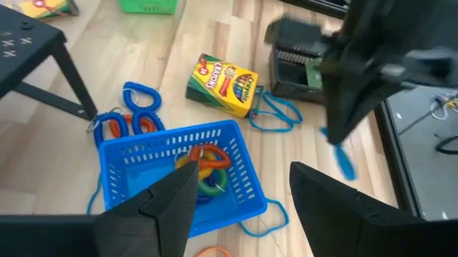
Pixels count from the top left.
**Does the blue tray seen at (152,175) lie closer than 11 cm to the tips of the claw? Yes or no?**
no

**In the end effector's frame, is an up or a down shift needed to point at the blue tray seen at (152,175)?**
down

